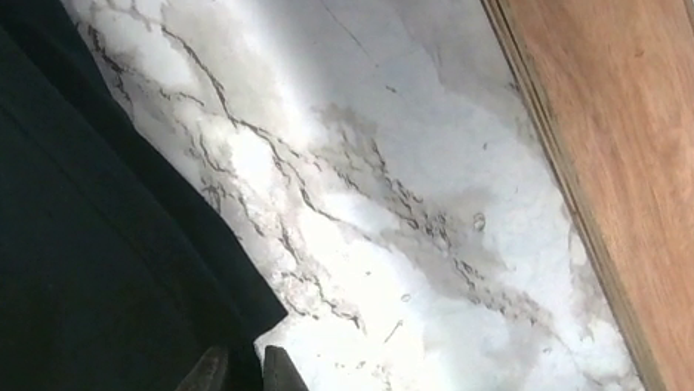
For a person standing where the camera is and facing the same way, which hand, right or left, is nearer to the black cloth @ (15, 279)? Answer in JSON.

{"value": "left"}

Is the horizontal gap from the wooden board @ (632, 104) to the right edge bigger than half the image width? Answer in JSON.

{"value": "no"}

Would the part of the black cloth @ (15, 279) be in the half of this photo touching the neighbouring image if the neighbour went on the right? Answer in JSON.

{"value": "no"}

